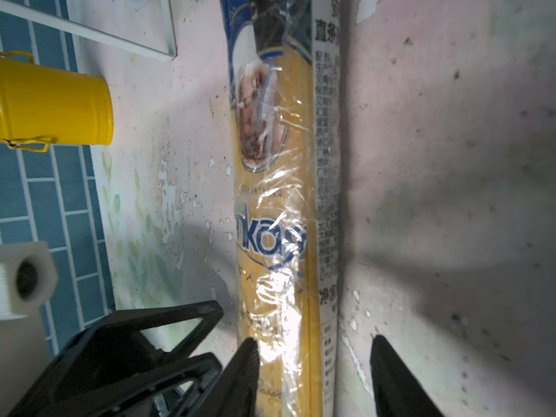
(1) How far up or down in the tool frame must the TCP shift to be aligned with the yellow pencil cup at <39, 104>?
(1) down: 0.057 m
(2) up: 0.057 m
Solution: 2
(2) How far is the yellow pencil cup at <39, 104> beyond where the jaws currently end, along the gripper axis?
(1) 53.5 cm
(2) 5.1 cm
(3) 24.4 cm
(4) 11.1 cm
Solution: 3
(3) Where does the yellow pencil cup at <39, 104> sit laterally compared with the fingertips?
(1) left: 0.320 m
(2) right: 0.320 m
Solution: 1
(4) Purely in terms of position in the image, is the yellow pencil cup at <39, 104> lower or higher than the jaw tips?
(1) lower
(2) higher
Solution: 2
